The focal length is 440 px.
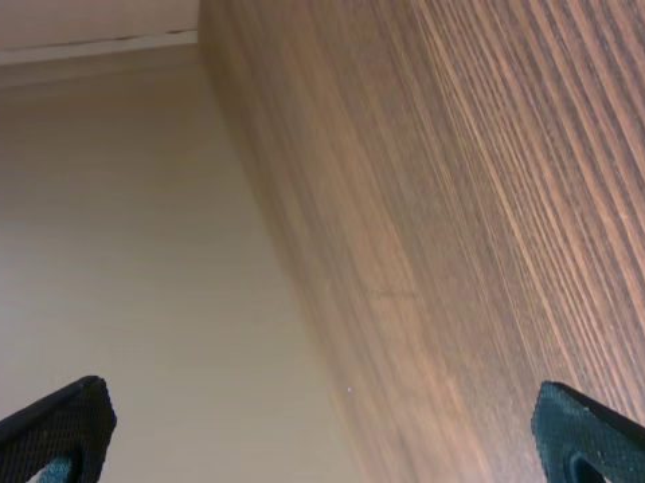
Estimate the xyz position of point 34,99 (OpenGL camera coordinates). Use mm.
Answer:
(-420, 207, -629)

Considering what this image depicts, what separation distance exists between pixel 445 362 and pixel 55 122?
2.057 ft

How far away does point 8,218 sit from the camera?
1.945 ft

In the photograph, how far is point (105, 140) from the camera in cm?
65.0

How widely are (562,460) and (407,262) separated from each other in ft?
0.888

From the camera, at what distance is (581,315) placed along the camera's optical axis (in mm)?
219

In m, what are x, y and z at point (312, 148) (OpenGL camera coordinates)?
(-0.010, 0.096, -0.447)

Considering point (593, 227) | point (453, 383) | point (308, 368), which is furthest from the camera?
point (308, 368)

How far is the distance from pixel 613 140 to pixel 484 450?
264 mm

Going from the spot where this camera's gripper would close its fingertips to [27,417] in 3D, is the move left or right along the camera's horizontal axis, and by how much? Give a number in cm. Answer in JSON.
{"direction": "left", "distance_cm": 4.8}

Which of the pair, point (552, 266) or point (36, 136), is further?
point (36, 136)

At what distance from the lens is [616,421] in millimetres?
72

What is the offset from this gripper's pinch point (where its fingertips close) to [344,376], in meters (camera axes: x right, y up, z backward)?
(0.031, -0.150, -0.502)

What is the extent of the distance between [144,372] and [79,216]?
24.0 centimetres

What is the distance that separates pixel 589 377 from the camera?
0.743 ft

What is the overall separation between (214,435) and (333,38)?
548 millimetres

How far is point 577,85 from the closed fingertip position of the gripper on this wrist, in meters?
0.171

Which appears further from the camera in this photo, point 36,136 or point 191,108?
point 191,108

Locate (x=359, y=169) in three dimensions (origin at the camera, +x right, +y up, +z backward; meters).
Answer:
(0.032, 0.062, -0.374)

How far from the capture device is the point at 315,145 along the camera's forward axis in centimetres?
43.7

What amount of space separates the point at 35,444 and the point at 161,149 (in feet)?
2.165

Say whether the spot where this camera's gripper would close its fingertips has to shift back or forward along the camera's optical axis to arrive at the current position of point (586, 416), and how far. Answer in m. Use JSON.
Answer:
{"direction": "back", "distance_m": 0.018}

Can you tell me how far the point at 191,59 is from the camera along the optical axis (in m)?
0.715

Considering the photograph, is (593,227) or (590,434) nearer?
(590,434)

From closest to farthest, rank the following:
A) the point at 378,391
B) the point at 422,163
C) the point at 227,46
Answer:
the point at 422,163, the point at 378,391, the point at 227,46

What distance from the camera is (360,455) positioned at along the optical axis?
65.7 cm

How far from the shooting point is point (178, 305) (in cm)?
64.1
